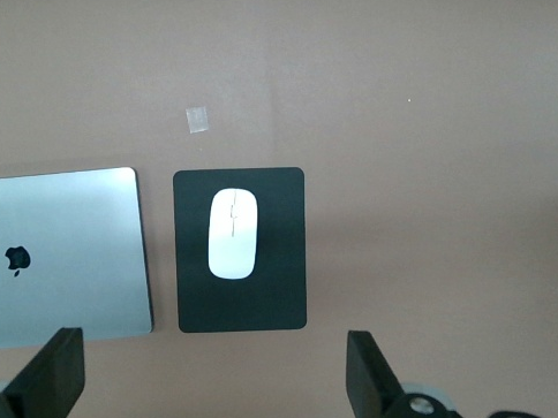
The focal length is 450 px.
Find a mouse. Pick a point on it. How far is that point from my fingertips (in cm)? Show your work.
Where the fingertips would meet: at (216, 340), depth ~ 16.4 cm
Mouse: at (234, 213), depth ~ 54.1 cm
Ahead = object depth - fingertip depth = 54.1 - 16.4 = 37.7 cm
Right of the fingertips ~ -0.2 cm
Down from the fingertips ~ -1.2 cm
Straight-line distance = sqrt(ahead**2 + right**2 + down**2) = sqrt(37.7**2 + (-0.2)**2 + (-1.2)**2) = 37.7 cm
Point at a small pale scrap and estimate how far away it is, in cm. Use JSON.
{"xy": [196, 114], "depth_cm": 55.2}
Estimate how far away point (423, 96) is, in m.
0.556
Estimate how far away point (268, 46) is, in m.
0.549
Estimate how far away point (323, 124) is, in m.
0.556
